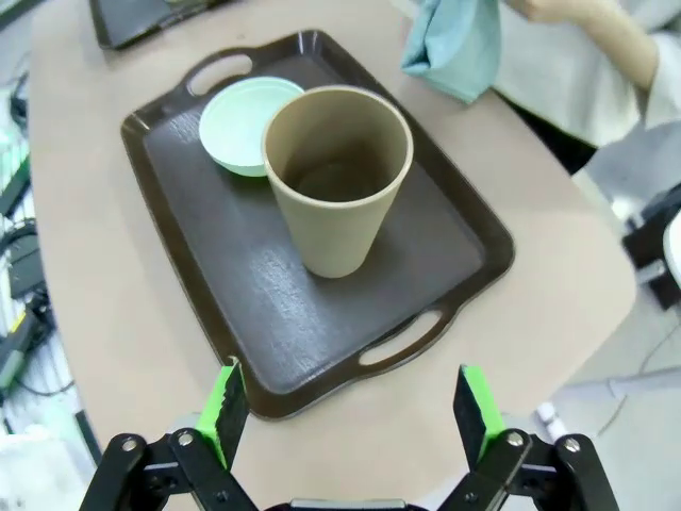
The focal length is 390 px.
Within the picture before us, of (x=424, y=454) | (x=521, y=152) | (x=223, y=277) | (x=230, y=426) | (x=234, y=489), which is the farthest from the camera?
(x=521, y=152)

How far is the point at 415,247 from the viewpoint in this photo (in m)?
0.366

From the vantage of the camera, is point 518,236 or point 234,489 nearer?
point 234,489

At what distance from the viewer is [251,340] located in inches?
13.08

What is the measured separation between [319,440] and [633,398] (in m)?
1.584

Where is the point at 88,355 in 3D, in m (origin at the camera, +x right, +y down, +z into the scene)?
(-0.260, 0.091, 0.323)

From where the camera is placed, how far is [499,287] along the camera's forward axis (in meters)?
0.357

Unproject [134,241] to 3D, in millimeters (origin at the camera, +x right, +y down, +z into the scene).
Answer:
(-223, -25, 365)

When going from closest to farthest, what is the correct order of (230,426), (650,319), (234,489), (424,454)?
1. (234,489)
2. (230,426)
3. (424,454)
4. (650,319)

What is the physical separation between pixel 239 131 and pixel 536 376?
0.378m

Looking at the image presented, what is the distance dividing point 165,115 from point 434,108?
326mm

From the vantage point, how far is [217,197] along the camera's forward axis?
37.7cm

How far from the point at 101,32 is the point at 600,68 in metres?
0.737

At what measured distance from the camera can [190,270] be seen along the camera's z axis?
34.2 cm

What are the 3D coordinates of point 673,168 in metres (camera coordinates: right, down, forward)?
(1.314, -0.386, 1.113)

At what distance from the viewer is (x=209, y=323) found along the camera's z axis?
318mm

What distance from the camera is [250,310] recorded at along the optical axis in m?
0.341

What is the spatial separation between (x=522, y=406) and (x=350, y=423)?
16.2 centimetres

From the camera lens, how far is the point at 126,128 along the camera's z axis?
384 millimetres

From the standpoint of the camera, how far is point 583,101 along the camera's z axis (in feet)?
1.260

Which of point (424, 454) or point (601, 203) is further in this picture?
point (601, 203)

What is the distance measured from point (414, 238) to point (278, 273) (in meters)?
0.134
